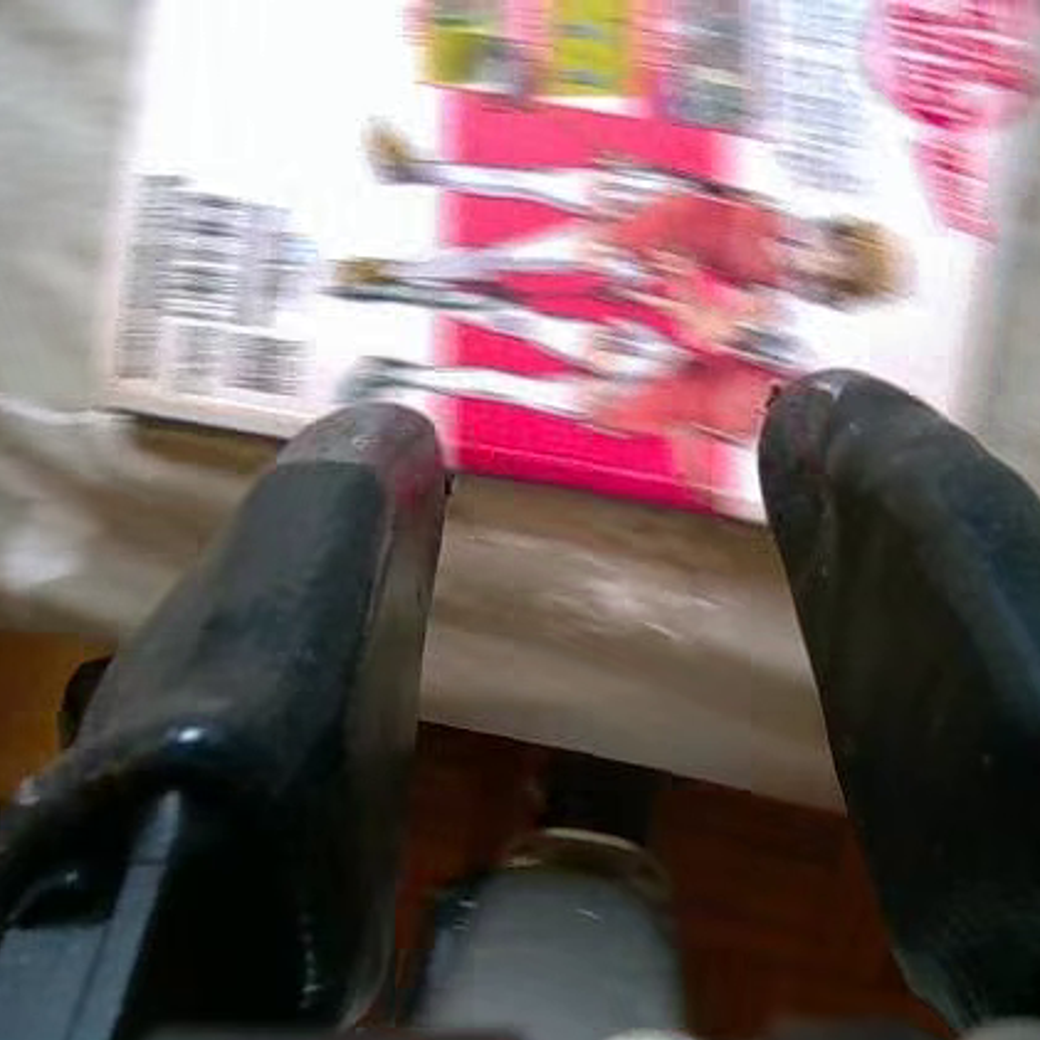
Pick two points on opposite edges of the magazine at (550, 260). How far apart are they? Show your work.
Real size ≈ 21.4 cm
Edges: (107, 260), (996, 260)
Apparent size = 996 - 107 = 889 px
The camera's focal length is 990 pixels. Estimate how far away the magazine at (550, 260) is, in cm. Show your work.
Depth = focal length * real size / apparent size = 990 * 21.4 / 889 = 23.8 cm
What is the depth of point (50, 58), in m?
0.25
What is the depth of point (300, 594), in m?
0.06
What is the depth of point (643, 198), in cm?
22.9
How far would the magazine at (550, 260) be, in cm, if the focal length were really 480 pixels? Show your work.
Depth = focal length * real size / apparent size = 480 * 21.4 / 889 = 11.6 cm
